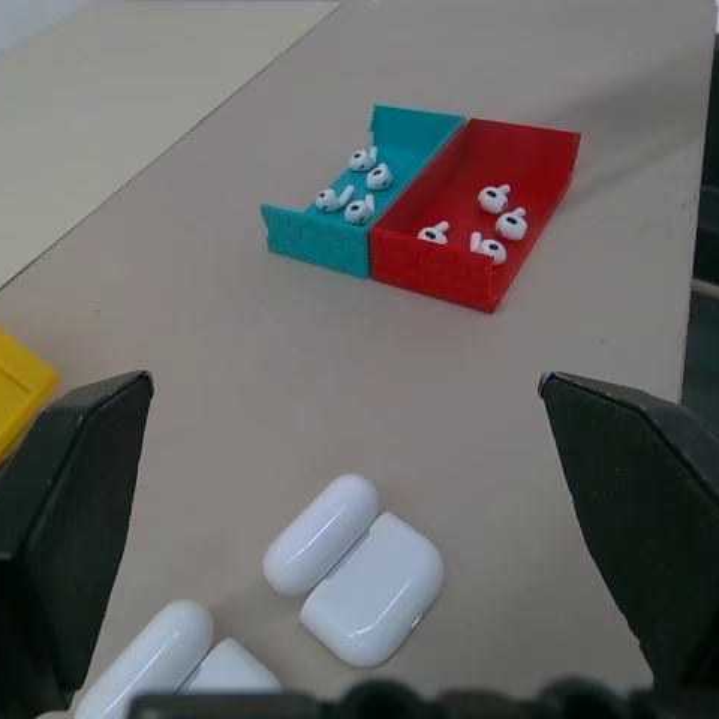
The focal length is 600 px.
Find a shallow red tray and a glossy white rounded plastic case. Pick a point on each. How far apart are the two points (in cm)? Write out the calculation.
Shallow red tray: at (526, 158), depth ≈ 35.1 cm
Glossy white rounded plastic case: at (319, 535), depth ≈ 18.7 cm
Gap across the image ≈ 22.0 cm
Depth gap = 35.1 − 18.7 = 16.4 cm
Straight-line distance = √(gap across the image² + depth gap²) = √(22.0² + 16.4²) = 27.4 cm
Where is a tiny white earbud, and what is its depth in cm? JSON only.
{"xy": [493, 198], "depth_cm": 32.5}
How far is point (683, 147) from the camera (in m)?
0.343
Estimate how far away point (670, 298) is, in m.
0.266
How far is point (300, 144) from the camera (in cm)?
42.0
